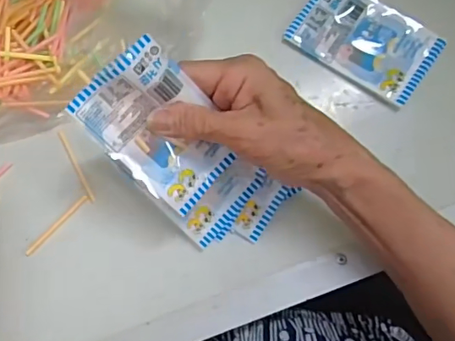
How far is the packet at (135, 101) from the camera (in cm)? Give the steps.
Opposite edges: (104, 67), (212, 185)
True span ~ 9.7 cm
Span in the image = sqrt((212 - 104)**2 + (185 - 67)**2) = 160 px
Focal length ~ 490 px
Depth = focal length * true span / span in the image = 490 * 9.7 / 160 = 29.7 cm
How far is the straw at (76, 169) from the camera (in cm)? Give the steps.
Opposite edges: (58, 131), (93, 202)
True span ~ 6.3 cm
Span in the image = sqrt((93 - 58)**2 + (202 - 131)**2) = 79 px
Depth = focal length * true span / span in the image = 490 * 6.3 / 79 = 39.1 cm
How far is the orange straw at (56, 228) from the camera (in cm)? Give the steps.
Opposite edges: (25, 255), (88, 196)
True span ~ 6.7 cm
Span in the image = sqrt((88 - 25)**2 + (255 - 196)**2) = 86 px
Depth = focal length * true span / span in the image = 490 * 6.7 / 86 = 38.2 cm
